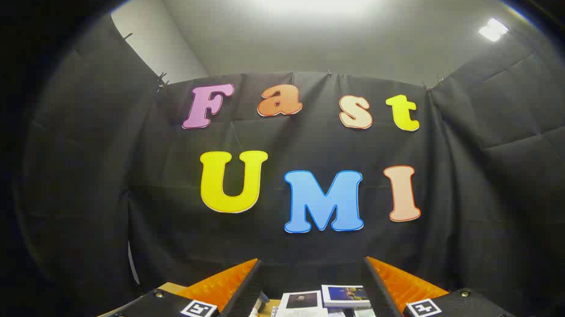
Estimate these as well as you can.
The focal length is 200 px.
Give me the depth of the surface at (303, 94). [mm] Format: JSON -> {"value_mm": 1059}
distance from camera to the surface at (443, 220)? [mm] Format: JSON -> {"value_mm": 655}
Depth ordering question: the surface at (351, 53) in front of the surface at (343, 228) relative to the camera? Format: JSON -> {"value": false}
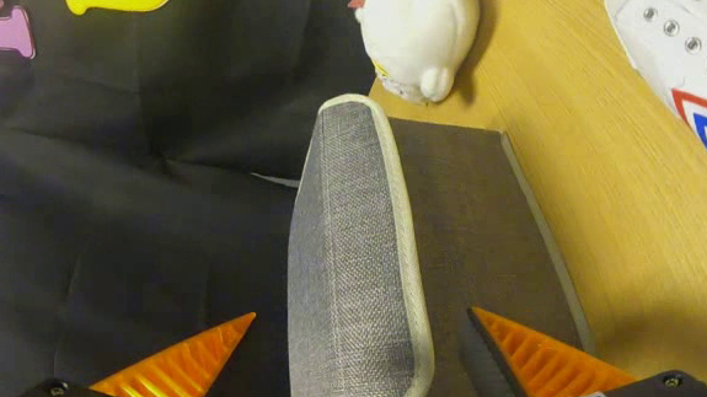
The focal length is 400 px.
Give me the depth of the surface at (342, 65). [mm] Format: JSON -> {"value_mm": 830}
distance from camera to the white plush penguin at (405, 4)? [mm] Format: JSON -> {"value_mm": 366}
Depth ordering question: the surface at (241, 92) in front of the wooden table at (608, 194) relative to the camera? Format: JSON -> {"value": false}
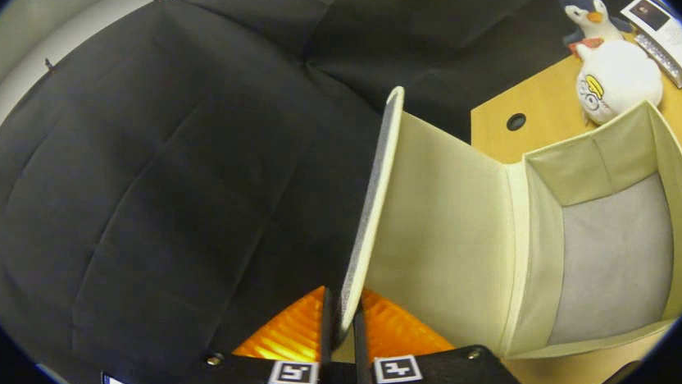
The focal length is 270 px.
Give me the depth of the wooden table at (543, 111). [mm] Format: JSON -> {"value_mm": 447}
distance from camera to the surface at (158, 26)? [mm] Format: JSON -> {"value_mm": 572}
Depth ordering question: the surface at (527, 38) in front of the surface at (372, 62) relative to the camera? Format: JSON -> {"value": true}
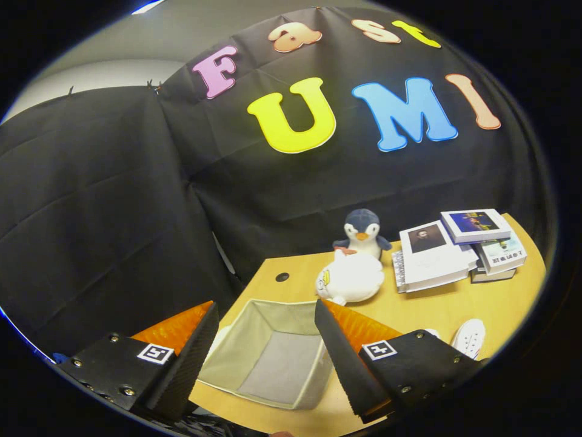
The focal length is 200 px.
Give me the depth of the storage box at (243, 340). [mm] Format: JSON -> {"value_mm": 340}
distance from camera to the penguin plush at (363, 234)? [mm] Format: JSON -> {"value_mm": 528}
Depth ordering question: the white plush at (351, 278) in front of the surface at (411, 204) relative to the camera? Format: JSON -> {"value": true}
